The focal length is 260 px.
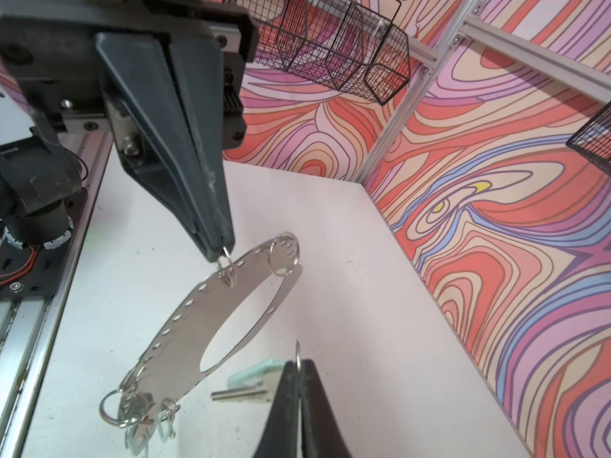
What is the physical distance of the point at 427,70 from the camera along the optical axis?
27.74 inches

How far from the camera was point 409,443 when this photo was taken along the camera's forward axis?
394mm

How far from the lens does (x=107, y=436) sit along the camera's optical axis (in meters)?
0.26

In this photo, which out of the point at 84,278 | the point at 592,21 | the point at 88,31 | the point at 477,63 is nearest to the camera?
the point at 88,31

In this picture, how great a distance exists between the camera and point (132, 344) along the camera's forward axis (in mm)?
325

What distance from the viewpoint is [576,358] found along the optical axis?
0.46m

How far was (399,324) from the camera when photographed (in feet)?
1.78

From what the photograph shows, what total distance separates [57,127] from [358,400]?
0.46m

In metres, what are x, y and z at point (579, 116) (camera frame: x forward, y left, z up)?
(0.482, -0.490, 0.189)

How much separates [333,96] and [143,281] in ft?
2.00

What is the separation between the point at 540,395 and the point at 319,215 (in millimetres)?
545

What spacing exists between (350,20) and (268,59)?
19.4 centimetres

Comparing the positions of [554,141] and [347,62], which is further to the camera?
[347,62]

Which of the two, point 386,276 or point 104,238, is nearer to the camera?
point 104,238

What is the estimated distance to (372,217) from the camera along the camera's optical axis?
2.565ft

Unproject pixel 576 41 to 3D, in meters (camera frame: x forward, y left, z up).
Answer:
(0.488, -0.490, 0.320)

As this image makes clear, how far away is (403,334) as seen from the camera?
1.735ft

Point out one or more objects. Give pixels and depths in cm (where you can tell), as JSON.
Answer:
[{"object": "keyring", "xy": [196, 316]}, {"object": "desk", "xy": [339, 301], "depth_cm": 51.5}]
